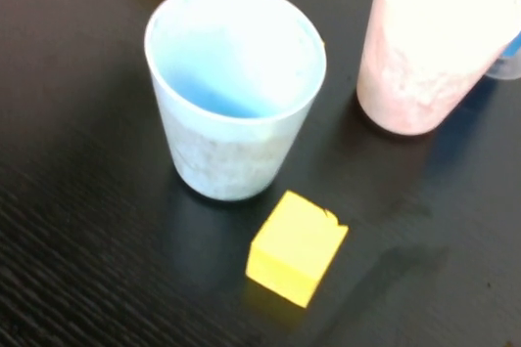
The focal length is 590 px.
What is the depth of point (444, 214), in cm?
36.4
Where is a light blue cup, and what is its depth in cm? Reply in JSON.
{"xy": [236, 58], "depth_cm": 31.4}
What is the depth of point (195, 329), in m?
0.30
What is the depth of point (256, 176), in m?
0.31
